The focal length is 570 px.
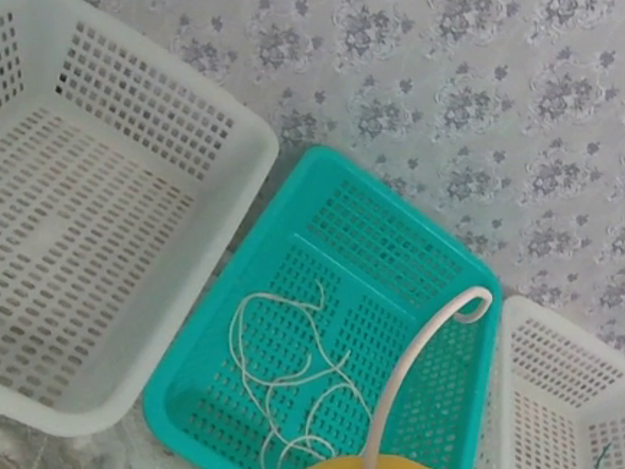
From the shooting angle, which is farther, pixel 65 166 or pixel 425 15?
pixel 65 166

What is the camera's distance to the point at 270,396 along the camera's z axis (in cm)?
52.1

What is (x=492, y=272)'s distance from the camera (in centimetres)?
62.2

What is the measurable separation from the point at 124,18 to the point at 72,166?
15.4cm

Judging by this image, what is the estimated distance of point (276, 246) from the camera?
62.2cm

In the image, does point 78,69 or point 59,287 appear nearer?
point 59,287

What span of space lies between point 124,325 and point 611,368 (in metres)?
0.56

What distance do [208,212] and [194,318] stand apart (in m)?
0.17

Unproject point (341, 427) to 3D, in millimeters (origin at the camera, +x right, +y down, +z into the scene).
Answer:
(28, 187, 536)

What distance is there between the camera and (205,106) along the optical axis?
566mm

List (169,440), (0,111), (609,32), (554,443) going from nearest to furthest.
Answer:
(169,440) < (609,32) < (0,111) < (554,443)

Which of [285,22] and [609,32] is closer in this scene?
[609,32]

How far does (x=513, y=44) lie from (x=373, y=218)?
226mm

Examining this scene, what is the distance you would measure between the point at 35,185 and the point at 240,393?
0.855 feet

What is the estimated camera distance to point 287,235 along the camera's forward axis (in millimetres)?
636

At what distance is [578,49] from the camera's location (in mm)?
468

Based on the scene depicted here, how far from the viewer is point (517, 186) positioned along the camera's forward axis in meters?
0.57

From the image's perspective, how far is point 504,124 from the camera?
0.53 m

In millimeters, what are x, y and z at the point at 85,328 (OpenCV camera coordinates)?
(-185, 77, 473)

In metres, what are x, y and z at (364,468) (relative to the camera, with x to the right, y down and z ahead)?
(0.008, 0.035, 0.081)

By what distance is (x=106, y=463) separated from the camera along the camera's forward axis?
42.8 centimetres

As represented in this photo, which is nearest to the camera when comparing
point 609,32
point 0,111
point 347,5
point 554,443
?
point 609,32

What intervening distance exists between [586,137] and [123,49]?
440mm
